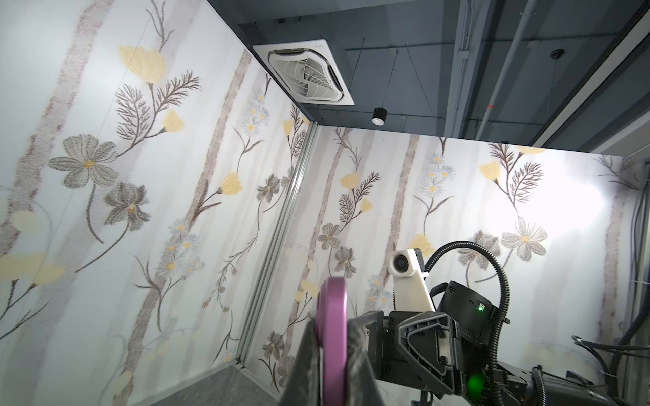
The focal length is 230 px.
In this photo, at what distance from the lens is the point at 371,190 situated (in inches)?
33.99

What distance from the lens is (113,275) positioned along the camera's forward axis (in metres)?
0.502

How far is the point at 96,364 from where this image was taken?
503mm

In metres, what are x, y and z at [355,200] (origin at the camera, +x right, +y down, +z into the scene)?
(0.091, 0.000, 0.877)

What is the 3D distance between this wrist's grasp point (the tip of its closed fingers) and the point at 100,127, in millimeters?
595

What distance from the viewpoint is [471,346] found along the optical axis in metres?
0.283

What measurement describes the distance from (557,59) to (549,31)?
36.1 centimetres

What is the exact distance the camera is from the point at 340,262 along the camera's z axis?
2.768 ft

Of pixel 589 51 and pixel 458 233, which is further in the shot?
pixel 589 51

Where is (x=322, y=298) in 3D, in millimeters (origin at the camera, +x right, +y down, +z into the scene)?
(-3, 32, 80)

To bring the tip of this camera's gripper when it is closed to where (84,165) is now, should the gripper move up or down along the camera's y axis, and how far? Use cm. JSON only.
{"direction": "up", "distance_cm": 11.3}

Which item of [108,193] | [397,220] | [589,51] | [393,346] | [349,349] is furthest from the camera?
[589,51]

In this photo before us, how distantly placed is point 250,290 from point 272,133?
0.581 m

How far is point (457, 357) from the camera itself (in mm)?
218

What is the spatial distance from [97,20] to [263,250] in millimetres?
727

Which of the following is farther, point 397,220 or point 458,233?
point 397,220

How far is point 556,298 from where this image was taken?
605 millimetres

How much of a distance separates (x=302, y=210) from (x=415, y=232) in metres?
0.453

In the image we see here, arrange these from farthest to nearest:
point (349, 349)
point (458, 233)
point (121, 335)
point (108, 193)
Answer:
point (458, 233), point (121, 335), point (108, 193), point (349, 349)

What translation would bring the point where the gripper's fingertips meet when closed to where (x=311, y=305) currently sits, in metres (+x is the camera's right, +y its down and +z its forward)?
(-0.076, 0.315, 0.751)

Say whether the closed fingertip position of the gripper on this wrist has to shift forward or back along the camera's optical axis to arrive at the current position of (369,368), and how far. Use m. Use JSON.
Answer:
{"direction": "back", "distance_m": 0.027}

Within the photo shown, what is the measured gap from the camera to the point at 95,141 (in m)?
0.436

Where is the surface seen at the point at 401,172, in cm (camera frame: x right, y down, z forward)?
(25.3, -9.5, 83.6)

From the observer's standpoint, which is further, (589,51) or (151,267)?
(589,51)

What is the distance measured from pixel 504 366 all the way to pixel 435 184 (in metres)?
0.569

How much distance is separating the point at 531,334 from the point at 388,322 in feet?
1.982

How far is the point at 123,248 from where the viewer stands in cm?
50.9
